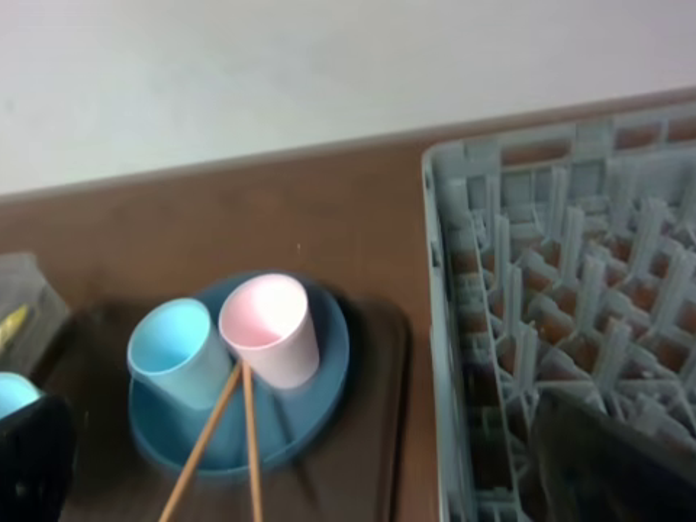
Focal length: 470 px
Operator: Sideways direction to move the gripper toward the light-blue cup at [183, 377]?
Robot: Left.
Operator: Moving the light-blue cup horizontally to reach the plate at [292, 411]: right or left?
Robot: Right.
Operator: i'm wondering: would 45 centimeters forward take the fingertips past the plate at [292, 411]? Yes or no?
Robot: Yes.
